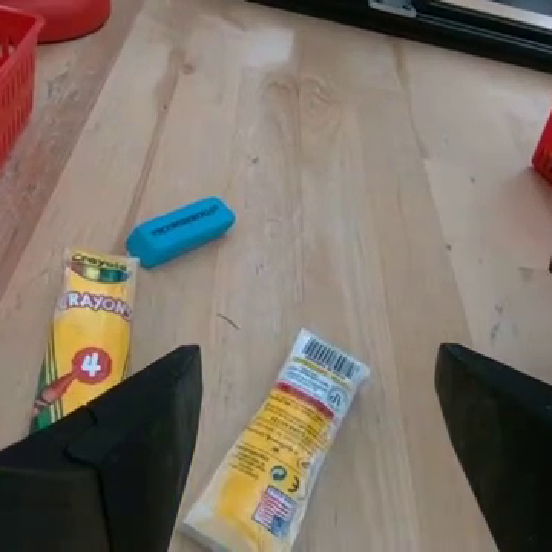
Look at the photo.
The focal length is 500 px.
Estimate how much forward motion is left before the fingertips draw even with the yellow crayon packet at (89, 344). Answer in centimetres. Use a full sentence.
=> Only counting the approach direction, the yellow crayon packet at (89, 344) is forward of the fingertip plane by 7.7 cm.
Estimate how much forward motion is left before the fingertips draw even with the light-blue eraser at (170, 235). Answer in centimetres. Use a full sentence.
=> Only counting the approach direction, the light-blue eraser at (170, 235) is forward of the fingertip plane by 15.0 cm.
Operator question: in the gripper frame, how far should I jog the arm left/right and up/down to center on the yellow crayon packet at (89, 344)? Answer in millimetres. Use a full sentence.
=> Move the gripper 82 mm to the left and 36 mm down.
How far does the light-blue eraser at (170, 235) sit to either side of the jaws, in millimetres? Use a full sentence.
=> The left/right gap between the gripper fingers and the light-blue eraser at (170, 235) measures 62 mm to the left.
